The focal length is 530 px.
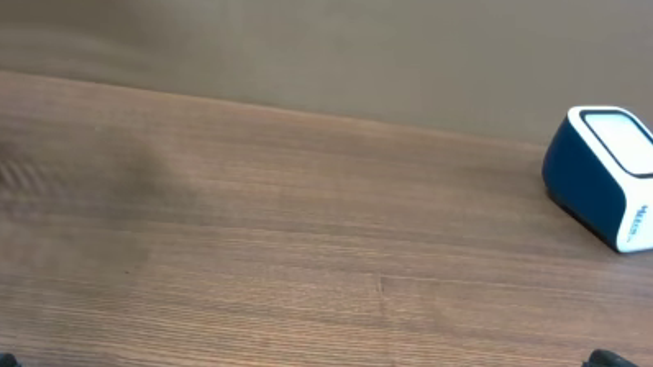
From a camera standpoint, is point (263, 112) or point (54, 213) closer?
point (54, 213)

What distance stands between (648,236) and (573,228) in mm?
60

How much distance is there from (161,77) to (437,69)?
0.313 metres

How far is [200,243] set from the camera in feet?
1.271

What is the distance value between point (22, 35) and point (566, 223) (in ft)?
1.957

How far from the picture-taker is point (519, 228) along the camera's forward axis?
48.0 centimetres

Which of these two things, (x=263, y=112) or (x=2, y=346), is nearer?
(x=2, y=346)

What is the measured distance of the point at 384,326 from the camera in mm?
347

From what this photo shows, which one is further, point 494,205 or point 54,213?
point 494,205

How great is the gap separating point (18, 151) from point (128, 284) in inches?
7.96

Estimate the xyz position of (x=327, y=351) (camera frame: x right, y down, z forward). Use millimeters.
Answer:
(0, 102, 320)

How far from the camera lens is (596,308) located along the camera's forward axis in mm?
399

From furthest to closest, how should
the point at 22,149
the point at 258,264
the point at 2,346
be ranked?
the point at 22,149, the point at 258,264, the point at 2,346

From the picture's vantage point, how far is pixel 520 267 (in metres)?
0.429

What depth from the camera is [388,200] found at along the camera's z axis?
19.07 inches

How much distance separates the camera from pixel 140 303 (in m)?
0.326

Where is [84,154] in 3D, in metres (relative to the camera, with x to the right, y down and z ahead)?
(-0.215, -0.025, 0.464)

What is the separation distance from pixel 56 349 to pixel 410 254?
0.838ft

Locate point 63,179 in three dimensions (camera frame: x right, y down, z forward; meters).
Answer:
(-0.216, -0.003, 0.427)

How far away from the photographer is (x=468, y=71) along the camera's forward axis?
0.611 m

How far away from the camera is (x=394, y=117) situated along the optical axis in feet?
2.099

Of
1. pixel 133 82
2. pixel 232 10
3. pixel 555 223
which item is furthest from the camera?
pixel 133 82

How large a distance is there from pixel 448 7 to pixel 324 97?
0.166 meters
